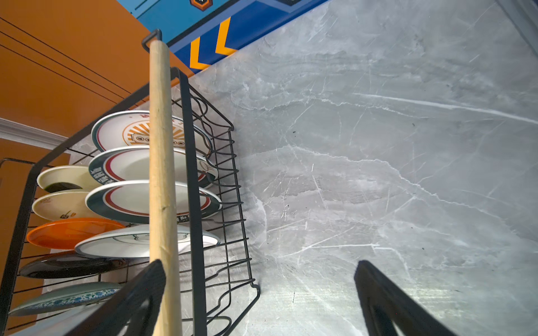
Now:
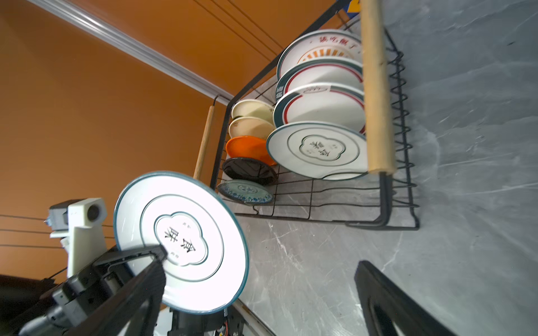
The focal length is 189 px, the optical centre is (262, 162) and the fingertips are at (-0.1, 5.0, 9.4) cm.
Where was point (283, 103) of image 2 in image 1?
[98, 194]
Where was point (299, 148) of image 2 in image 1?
[135, 239]
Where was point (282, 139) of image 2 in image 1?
[106, 242]
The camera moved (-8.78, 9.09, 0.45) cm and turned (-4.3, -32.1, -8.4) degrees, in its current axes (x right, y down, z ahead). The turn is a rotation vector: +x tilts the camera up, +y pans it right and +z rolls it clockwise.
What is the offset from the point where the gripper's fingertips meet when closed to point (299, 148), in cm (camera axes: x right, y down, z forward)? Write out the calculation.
Match in image 1: (135, 239)
Lens distortion: small, but non-square pixels can throw off triangulation
Depth by eye ≈ 34.0 cm
Right of the camera ≈ 6.7 cm
Down from the camera ≈ -2.3 cm
Offset = (right, down, depth) − fingertips = (6.7, -2.3, 34.0) − (-0.1, 5.0, 9.4) = (6.8, -7.3, 24.6) cm
Would closing now pinch that exact spot? no
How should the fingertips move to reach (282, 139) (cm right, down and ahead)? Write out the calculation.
Match in image 1: (106, 242)
Lens distortion: small, but non-square pixels can throw off triangulation
Depth by eye ≈ 32.6 cm
Right of the camera ≈ 3.4 cm
Down from the camera ≈ -3.7 cm
Offset = (right, down, depth) − fingertips = (3.4, -3.7, 32.6) − (-0.1, 5.0, 9.4) = (3.5, -8.7, 23.2) cm
Would closing now pinch that exact spot? no
